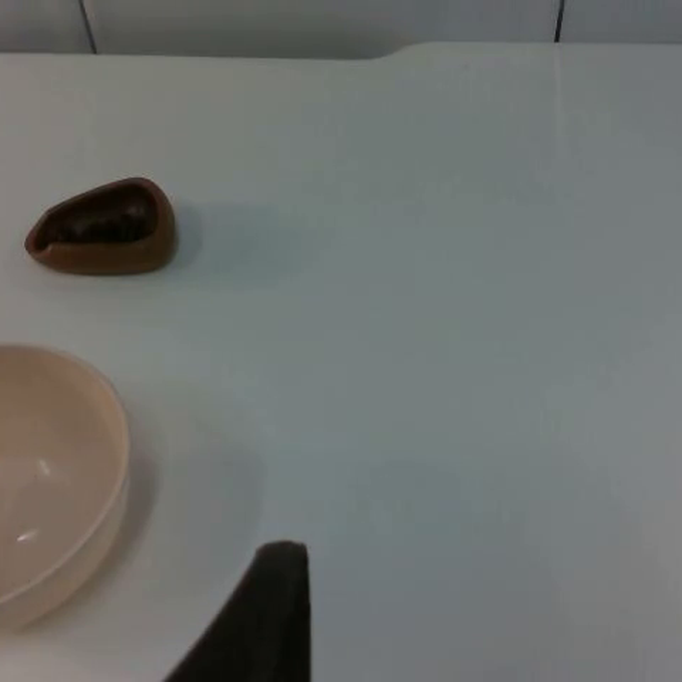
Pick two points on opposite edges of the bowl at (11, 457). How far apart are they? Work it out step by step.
Physical size ≈ 13.8 cm
Edges: (11, 345), (11, 627)
Size in the image = 627 - 345 = 282 px
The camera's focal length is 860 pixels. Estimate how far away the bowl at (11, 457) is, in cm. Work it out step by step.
Distance from the camera = focal length × physical size / size in the image = 860 × 13.8 / 282 = 42.1 cm
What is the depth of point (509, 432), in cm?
47.1
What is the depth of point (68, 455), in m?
0.46
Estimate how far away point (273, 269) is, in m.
0.56
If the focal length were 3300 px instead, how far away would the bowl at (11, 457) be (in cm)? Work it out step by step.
Distance from the camera = focal length × physical size / size in the image = 3300 × 13.8 / 282 = 161.5 cm
